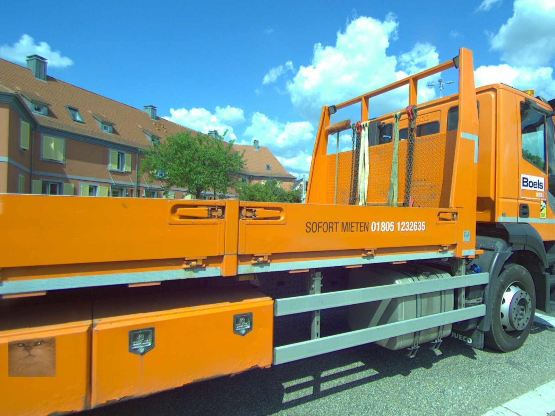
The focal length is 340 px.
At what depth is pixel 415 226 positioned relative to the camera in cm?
269

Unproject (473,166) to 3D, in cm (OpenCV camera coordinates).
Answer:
(216, -44, 364)

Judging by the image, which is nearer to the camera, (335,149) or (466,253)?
(466,253)

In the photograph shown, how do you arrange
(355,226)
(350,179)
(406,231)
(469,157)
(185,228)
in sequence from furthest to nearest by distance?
(350,179), (469,157), (406,231), (355,226), (185,228)

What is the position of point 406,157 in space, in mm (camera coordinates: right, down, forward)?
(1457, -541, 3778)

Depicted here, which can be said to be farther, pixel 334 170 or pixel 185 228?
pixel 334 170

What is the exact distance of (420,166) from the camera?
3628 millimetres

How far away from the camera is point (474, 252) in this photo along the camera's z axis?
3.13 meters

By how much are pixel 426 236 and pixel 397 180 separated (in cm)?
128

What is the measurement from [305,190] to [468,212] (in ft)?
7.34

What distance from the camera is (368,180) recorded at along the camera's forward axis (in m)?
4.38

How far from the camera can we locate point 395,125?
4804 mm

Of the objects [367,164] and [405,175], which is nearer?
[405,175]

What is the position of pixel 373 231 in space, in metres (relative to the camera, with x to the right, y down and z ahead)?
(0.70, 0.17, 2.47)

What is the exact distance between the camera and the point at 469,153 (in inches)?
125

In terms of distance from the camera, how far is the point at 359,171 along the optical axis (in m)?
4.44

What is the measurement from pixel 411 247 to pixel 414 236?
0.10 metres

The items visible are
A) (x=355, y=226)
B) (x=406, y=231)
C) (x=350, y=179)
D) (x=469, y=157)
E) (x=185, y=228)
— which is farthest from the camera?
(x=350, y=179)

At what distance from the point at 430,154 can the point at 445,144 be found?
7.3 inches

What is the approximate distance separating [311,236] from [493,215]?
2.49 m

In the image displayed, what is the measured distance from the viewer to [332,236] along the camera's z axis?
231 cm

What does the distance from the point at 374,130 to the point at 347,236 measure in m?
3.11

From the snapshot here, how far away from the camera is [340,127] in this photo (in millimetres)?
4810
